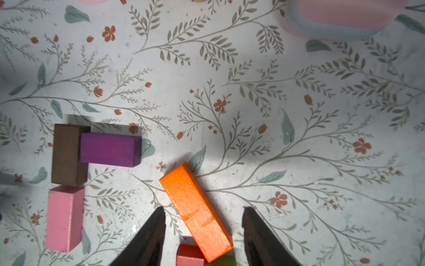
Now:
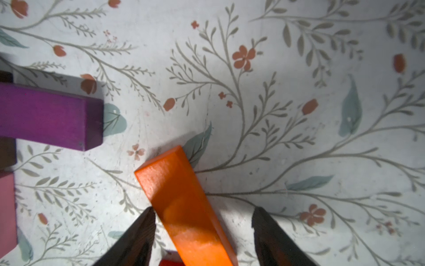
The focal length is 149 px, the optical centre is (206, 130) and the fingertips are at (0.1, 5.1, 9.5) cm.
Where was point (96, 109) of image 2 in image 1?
[138, 142]
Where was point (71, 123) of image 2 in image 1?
[126, 151]
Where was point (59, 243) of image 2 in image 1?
[109, 237]
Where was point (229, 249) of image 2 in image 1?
[226, 231]
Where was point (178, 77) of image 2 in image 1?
[184, 119]
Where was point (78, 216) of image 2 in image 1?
[123, 215]
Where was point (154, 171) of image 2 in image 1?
[171, 179]
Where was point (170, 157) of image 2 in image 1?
[180, 169]
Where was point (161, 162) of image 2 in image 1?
[175, 172]
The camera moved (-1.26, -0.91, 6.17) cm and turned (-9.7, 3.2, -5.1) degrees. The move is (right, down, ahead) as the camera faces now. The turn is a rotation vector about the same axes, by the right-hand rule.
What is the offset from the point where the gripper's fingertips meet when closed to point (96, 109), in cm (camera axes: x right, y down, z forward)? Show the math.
Match in image 1: (138, 142)
Lens distortion: small
With the camera's turn undone = (138, 142) rotated by (9.7, -3.2, 5.1) degrees = (128, 110)
Disparity in x = 128 − 96 = 32 px
Pixels from centre = 128 − 206 = -78 px
Depth = (focal length × move right − pixels from centre × move ahead) / disparity = (149 × (-1.26) − (-78) × 6.17) / 32 = (-187.74 − (-481.26)) / 32 = 293.52 / 32 = 9.2 cm
Right of the camera = (x − centre x) × depth / focal length = (96 − 206) × 9.2 / 149 = -6.8 cm
Down from the camera = (y − centre y) × depth / focal length = (109 − 130) × 9.2 / 149 = -1.3 cm
Offset = (right, down, depth) − fingertips = (-6.8, -1.3, 9.2) − (0.1, 5.1, 9.5) = (-6.9, -6.4, -0.3) cm
Between the fingers? no
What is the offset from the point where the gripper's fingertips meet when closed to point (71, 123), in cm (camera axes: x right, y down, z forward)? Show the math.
Match in image 1: (126, 151)
Lens distortion: small
With the camera's turn undone = (126, 151) rotated by (9.7, -3.2, 5.1) degrees = (115, 118)
Disparity in x = 115 − 71 = 44 px
Pixels from centre = 115 − 206 = -91 px
Depth = (focal length × move right − pixels from centre × move ahead) / disparity = (149 × (-1.26) − (-91) × 6.17) / 44 = (-187.74 − (-561.47)) / 44 = 373.73 / 44 = 8.5 cm
Right of the camera = (x − centre x) × depth / focal length = (71 − 206) × 8.5 / 149 = -7.7 cm
Down from the camera = (y − centre y) × depth / focal length = (123 − 130) × 8.5 / 149 = -0.4 cm
Offset = (right, down, depth) − fingertips = (-7.7, -0.4, 8.5) − (0.1, 5.1, 9.5) = (-7.8, -5.5, -1.0) cm
Between the fingers? no
